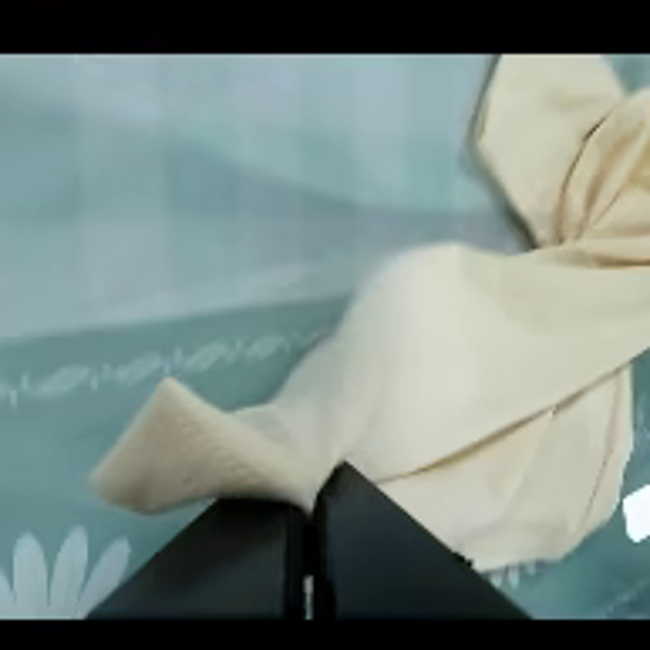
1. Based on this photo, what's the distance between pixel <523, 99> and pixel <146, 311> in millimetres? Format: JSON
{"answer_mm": 288}
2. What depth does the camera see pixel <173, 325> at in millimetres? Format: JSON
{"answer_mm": 349}
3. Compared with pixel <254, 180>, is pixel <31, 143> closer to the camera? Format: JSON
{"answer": true}
